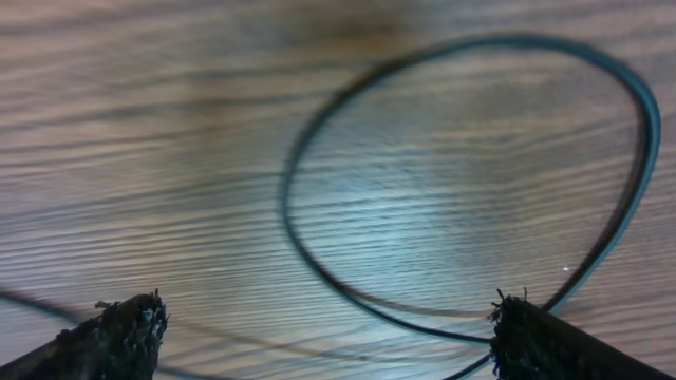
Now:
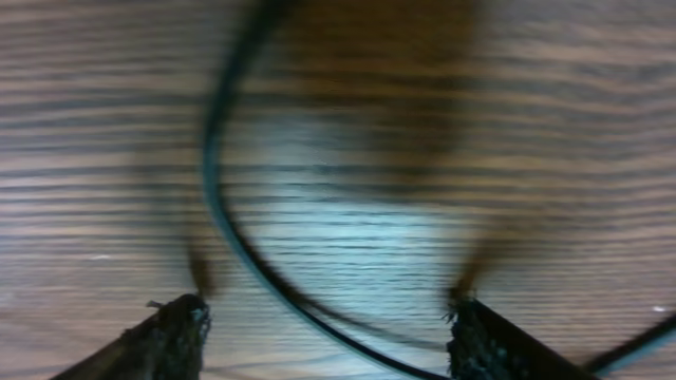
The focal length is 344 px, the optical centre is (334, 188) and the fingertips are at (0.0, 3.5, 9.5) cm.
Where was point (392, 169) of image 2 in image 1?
[385, 199]
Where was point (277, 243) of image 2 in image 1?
[322, 249]
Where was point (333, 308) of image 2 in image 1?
[360, 290]
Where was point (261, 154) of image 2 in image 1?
[311, 198]
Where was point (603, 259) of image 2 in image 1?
[519, 239]
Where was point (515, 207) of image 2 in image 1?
[459, 213]
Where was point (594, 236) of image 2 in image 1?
[508, 226]
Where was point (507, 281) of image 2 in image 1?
[465, 259]
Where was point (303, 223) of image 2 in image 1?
[337, 235]
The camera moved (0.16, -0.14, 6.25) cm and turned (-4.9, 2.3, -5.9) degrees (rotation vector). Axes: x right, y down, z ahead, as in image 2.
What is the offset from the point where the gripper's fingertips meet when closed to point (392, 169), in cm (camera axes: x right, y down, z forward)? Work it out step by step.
Same point in image 1: (385, 199)
Lens distortion: small
Without the rotation = (385, 199) rotated by (4.9, -2.3, 5.9) degrees = (371, 174)
Parallax in x = 371 - 392 = -21 px
Pixels from centre = 371 - 334 = 37 px
Depth = (focal length * move right - pixels from centre * move ahead) / parallax = (344 * 0.16 - 37 * 6.25) / (-21) = (55.04 - 231.25) / (-21) = -176.21 / (-21) = 8.4 cm
Right of the camera = (x - centre x) * depth / focal length = (392 - 334) * 8.4 / 344 = 1.4 cm
Down from the camera = (y - centre y) * depth / focal length = (169 - 188) * 8.4 / 344 = -0.5 cm
From the fingertips = (right, down, depth) - fingertips = (1.4, -0.5, 8.4) - (0.0, 3.5, 9.5) = (1.4, -4.0, -1.1) cm
Is that point where the fingertips would close? no
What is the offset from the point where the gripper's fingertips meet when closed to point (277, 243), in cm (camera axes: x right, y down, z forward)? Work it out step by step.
Same point in image 1: (322, 249)
Lens distortion: small
Without the rotation = (322, 249) rotated by (4.9, -2.3, 5.9) degrees = (304, 217)
Parallax in x = 304 - 277 = 27 px
Pixels from centre = 304 - 334 = -30 px
Depth = (focal length * move right - pixels from centre * move ahead) / parallax = (344 * 0.16 - (-30) * 6.25) / 27 = (55.04 - (-187.5)) / 27 = 242.54 / 27 = 9.0 cm
Right of the camera = (x - centre x) * depth / focal length = (277 - 334) * 9.0 / 344 = -1.5 cm
Down from the camera = (y - centre y) * depth / focal length = (243 - 188) * 9.0 / 344 = 1.4 cm
From the fingertips = (right, down, depth) - fingertips = (-1.5, 1.4, 9.0) - (0.0, 3.5, 9.5) = (-1.5, -2.1, -0.5) cm
Is that point where the fingertips would close? no
